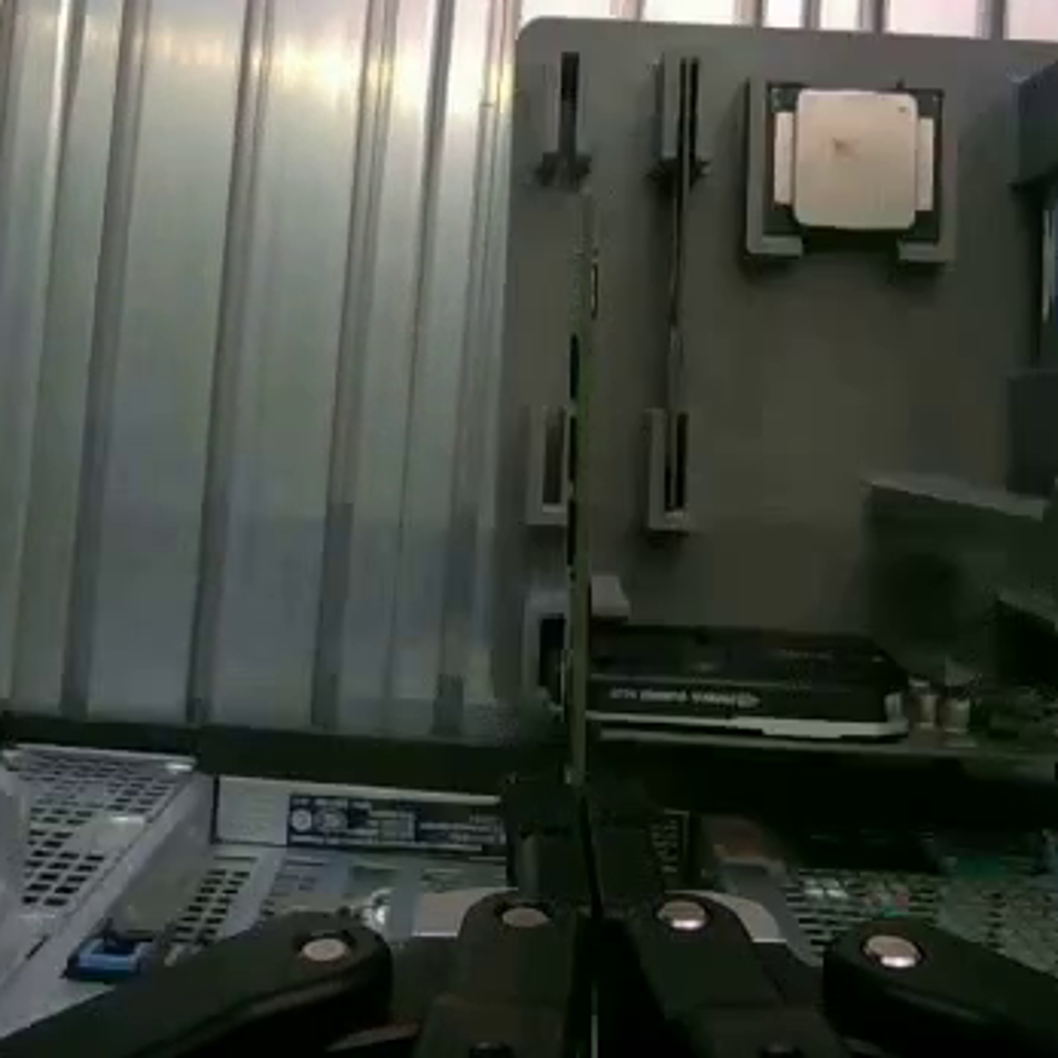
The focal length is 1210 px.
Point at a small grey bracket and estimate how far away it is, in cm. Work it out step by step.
Location: (672, 516)
Opposite edges: (669, 410), (669, 532)
Apparent size = 532 - 410 = 122 px
Physical size ≈ 3.6 cm
Distance = focal length × physical size / apparent size = 1210 × 3.6 / 122 = 35.7 cm
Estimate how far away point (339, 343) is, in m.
0.38
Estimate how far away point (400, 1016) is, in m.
0.10
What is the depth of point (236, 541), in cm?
37.9
